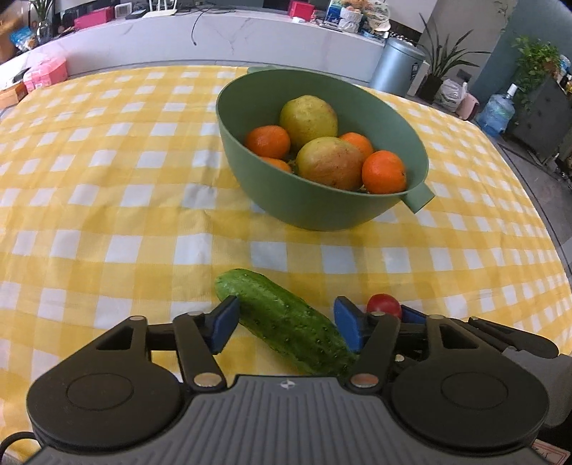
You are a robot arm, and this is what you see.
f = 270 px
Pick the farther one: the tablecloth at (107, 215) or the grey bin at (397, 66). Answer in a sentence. The grey bin is deeper.
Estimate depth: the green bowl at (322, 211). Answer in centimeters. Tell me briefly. 18.7 cm, roughly.
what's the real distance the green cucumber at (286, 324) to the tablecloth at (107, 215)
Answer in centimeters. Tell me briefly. About 18.8 cm, straight-line.
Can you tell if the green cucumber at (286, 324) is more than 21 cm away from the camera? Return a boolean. false
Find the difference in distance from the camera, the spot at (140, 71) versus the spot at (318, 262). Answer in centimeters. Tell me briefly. Looks like 13.4 cm.
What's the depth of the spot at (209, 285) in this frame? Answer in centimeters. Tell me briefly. Roughly 19.4 cm.
